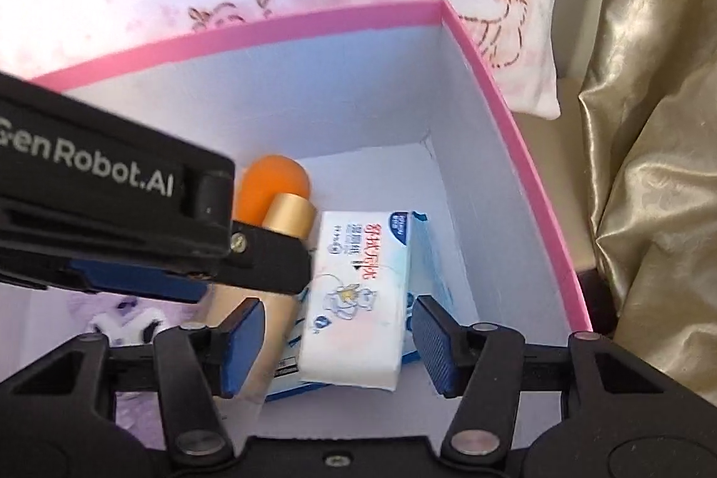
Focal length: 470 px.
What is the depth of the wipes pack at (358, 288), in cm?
21.1
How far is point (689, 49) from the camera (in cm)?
36.3
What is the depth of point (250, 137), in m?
0.271
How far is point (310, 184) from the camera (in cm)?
28.1
